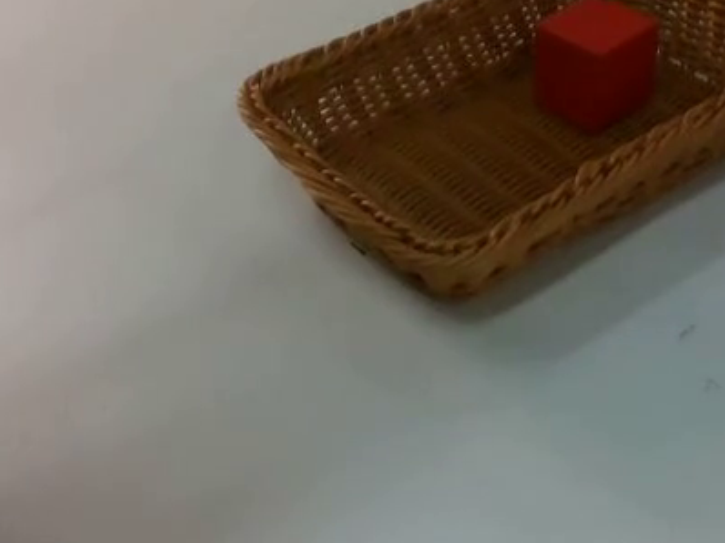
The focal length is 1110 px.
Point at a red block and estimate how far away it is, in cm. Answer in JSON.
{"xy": [594, 46], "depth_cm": 59.3}
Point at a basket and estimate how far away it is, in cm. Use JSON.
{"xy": [408, 124], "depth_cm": 64.0}
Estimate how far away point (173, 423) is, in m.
0.514
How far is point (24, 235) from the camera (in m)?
0.609
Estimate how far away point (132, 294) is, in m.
0.576
